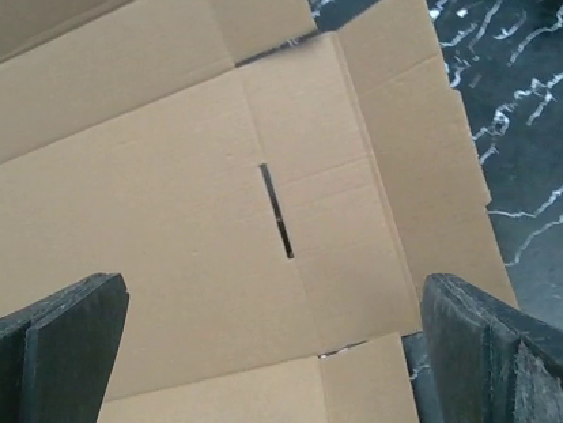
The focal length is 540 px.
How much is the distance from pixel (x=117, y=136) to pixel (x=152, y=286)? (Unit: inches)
3.9 inches.
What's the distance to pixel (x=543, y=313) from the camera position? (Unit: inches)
10.9 inches.
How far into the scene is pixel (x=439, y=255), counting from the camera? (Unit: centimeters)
28.0 centimeters.
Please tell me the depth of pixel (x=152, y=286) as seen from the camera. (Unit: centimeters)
35.2 centimeters.
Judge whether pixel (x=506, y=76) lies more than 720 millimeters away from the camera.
Nope.
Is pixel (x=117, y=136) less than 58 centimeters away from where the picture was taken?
Yep.
